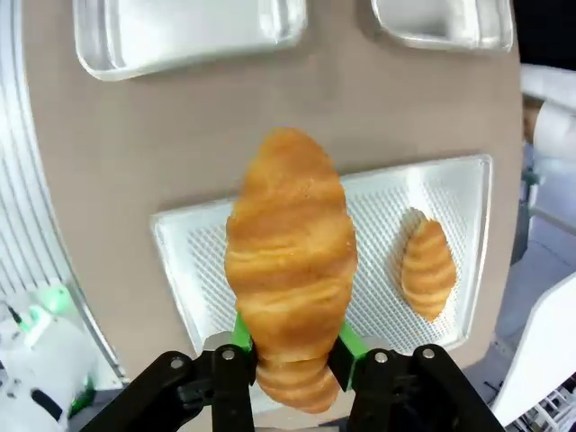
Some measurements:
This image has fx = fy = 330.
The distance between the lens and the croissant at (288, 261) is 109 mm.
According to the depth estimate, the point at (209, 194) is 313 mm from the camera.
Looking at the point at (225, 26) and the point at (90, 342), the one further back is the point at (90, 342).
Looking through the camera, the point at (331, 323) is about 114 mm away.
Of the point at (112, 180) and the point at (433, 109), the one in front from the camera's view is the point at (112, 180).
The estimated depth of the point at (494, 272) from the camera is 443 mm.
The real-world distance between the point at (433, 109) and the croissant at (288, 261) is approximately 310 mm.
